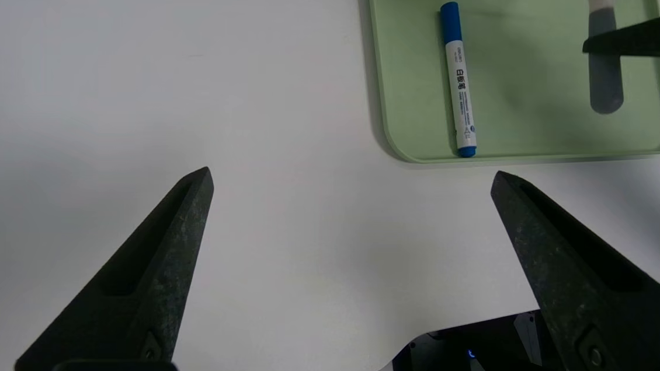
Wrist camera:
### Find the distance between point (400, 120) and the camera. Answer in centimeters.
33.1cm, roughly.

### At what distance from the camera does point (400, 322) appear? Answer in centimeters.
30.8cm, roughly.

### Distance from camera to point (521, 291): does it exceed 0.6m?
Nope.

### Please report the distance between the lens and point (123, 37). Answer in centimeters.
Point (123, 37) sits about 26.9cm away.

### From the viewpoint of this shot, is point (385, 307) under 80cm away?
Yep.

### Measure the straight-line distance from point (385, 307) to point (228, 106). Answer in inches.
Roughly 8.0in.

